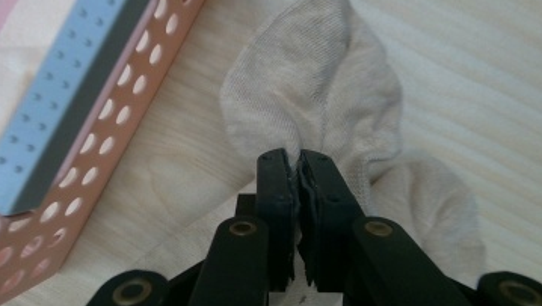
Camera distance of the beige sock at [335, 104], in inches? If something is missing from the image, reply not visible.
Depth: 5.3 in.
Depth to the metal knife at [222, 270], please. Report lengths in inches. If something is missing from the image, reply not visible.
not visible
What's the distance to the point at [351, 68] from the camera position, in inches?
5.4 in or so.
Report the point-to-point distance between the pink basket at [94, 134] and the point at [187, 149]. Report lengths in inches. If something is missing from the image, reply not visible.
About 1.8 in apart.
I'd like to know which is nearer the camera: the point at [440, 18] or the point at [0, 165].
The point at [0, 165], I think.
